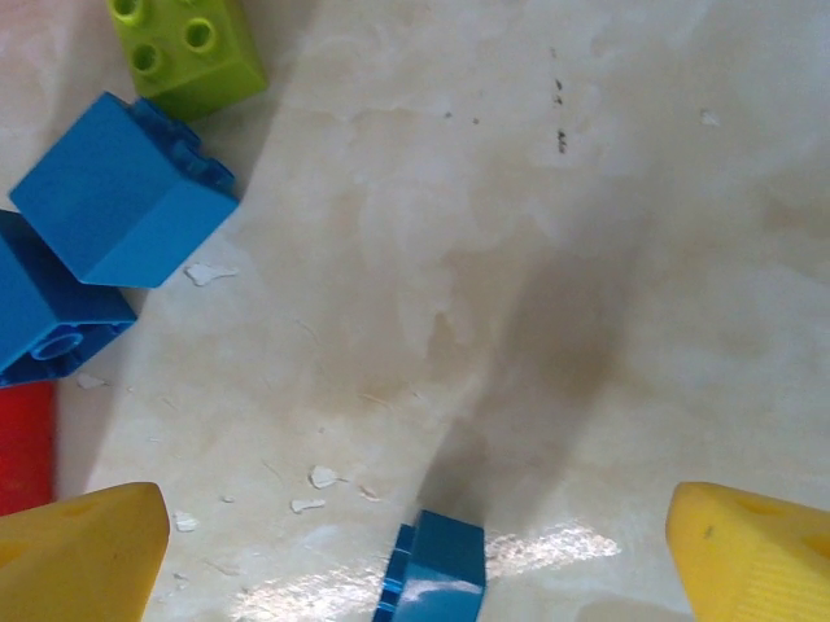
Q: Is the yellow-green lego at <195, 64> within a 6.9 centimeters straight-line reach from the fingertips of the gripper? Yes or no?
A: no
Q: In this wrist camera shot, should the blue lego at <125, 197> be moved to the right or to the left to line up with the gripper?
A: right
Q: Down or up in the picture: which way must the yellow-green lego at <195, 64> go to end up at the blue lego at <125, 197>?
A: down
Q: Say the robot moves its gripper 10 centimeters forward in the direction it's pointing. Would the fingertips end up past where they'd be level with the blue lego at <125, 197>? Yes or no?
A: yes
